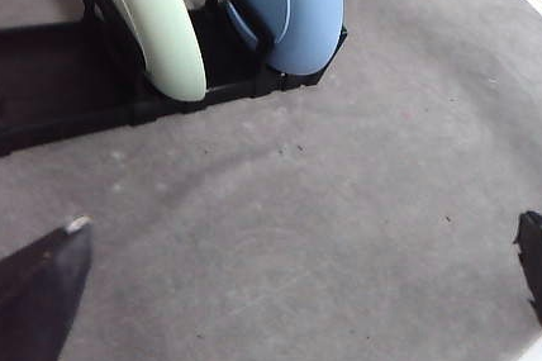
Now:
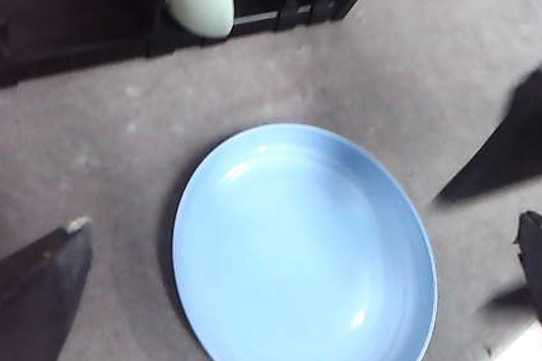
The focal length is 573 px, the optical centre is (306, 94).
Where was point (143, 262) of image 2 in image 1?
[128, 313]
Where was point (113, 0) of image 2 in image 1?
[100, 74]
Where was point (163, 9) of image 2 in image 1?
[145, 79]
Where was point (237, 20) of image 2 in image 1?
[216, 87]
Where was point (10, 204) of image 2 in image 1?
hidden
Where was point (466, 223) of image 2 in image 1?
[443, 267]
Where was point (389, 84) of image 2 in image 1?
[362, 139]
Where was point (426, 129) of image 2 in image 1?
[399, 179]
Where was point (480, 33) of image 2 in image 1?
[449, 89]
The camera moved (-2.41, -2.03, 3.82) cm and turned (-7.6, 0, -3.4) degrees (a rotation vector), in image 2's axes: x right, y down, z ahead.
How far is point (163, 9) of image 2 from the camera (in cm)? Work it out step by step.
Same point in image 1: (145, 79)
Lens distortion: small
Corrected for the turn = (145, 79) rotated by (7.6, 0, 3.4) degrees = (146, -7)
Parallax in x = 146 - 163 = -17 px
Pixels from centre = 146 - 306 = -160 px
Depth = (focal length * move right - pixels from centre * move ahead) / parallax = (573 * (-2.41) - (-160) * 3.82) / (-17) = (-1380.93 - (-611.2)) / (-17) = -769.73 / (-17) = 45.3 cm
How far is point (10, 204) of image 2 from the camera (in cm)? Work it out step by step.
Same point in image 1: hidden, so can't triangulate
Depth ~ 35.3 cm
